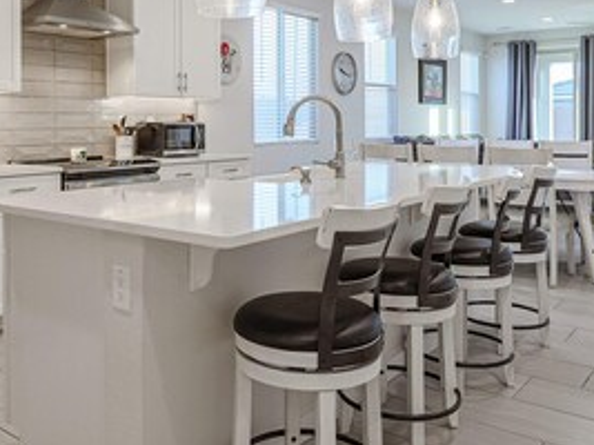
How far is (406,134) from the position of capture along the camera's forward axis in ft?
30.5

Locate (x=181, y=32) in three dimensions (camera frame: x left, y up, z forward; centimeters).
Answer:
(92, 151, 492)

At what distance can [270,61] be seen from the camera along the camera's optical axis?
6.47 meters

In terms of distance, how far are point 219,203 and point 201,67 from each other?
3233mm

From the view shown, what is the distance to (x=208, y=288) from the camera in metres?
2.09

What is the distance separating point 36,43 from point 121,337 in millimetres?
3056

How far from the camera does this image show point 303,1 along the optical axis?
22.3 ft

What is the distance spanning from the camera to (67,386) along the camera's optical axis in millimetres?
2158

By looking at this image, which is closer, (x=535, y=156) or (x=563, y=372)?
(x=563, y=372)

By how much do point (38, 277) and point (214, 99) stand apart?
3.45 metres

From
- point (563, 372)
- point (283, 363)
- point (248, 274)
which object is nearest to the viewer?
point (283, 363)

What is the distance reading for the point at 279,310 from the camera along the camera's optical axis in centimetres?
197

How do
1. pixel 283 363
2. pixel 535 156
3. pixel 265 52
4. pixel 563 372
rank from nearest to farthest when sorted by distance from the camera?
pixel 283 363 < pixel 563 372 < pixel 535 156 < pixel 265 52

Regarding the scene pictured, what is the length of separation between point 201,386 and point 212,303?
0.25 m

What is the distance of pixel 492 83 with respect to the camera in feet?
39.0

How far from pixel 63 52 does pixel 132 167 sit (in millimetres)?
1114

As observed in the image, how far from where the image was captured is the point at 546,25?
10828mm

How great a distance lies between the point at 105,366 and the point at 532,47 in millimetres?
11133

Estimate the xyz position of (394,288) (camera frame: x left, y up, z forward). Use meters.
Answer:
(-0.33, -0.22, 2.43)

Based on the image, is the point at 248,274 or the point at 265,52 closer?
the point at 248,274

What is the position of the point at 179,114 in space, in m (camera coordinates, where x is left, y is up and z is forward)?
(1.03, 0.93, 5.44)

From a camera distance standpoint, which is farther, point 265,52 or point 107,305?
point 265,52

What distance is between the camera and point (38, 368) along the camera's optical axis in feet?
7.38
